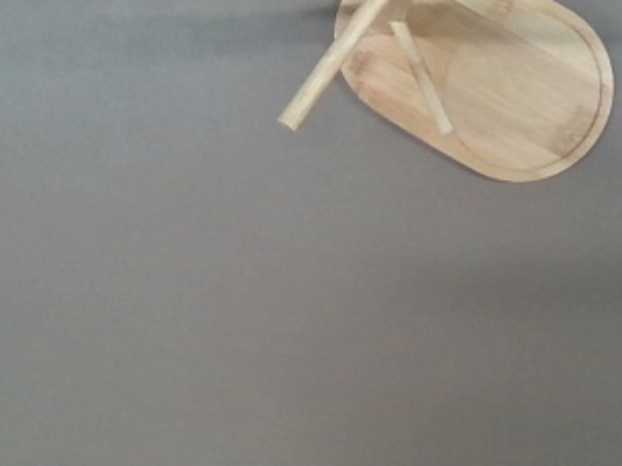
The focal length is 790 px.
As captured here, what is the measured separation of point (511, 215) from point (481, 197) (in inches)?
1.11

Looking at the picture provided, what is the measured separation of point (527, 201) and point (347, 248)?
14.6 cm

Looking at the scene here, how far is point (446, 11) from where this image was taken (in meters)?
0.58

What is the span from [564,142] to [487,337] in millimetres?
165

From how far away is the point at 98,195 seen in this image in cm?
62.5

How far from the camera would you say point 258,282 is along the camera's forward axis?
0.63 m

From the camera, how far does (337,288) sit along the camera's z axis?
2.059 ft

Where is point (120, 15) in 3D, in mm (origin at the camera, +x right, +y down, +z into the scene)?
(-144, -166, 600)

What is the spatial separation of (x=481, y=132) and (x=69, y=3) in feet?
1.07

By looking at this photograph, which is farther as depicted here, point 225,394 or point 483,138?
point 225,394

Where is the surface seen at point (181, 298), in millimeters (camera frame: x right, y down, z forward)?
(-103, 53, 636)

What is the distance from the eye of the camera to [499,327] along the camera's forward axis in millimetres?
625

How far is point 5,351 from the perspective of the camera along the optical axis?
2.138ft

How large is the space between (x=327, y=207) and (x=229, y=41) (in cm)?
14.7

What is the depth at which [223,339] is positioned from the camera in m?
0.64

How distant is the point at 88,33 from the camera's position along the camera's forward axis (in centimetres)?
60.4

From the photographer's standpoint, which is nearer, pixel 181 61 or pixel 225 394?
pixel 181 61

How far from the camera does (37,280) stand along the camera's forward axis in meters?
0.64

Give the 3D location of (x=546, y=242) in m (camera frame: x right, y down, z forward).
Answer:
(0.186, 0.007, 0.611)

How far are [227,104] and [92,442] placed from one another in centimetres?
30.2
